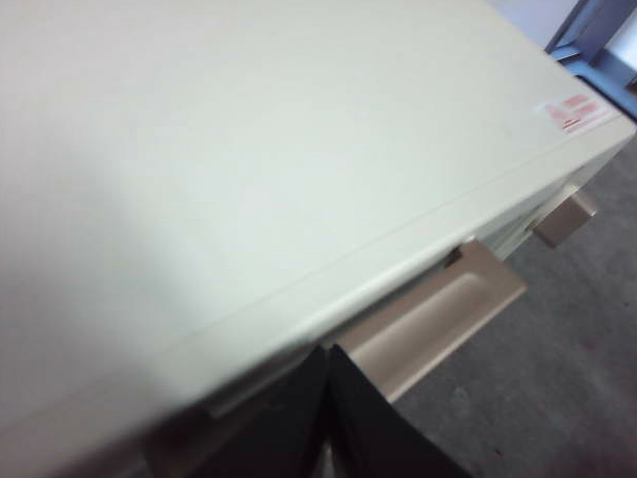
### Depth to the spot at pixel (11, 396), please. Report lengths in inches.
4.0 in or so.

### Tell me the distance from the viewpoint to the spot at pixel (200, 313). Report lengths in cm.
12.2 cm.

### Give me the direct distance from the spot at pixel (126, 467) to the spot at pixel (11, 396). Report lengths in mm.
About 36 mm apart.

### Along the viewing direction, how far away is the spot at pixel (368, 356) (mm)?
I'd estimate 140 mm.

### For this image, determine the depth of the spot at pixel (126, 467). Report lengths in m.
The camera is 0.122 m from the spot at pixel (126, 467).

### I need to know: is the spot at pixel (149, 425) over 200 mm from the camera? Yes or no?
No.

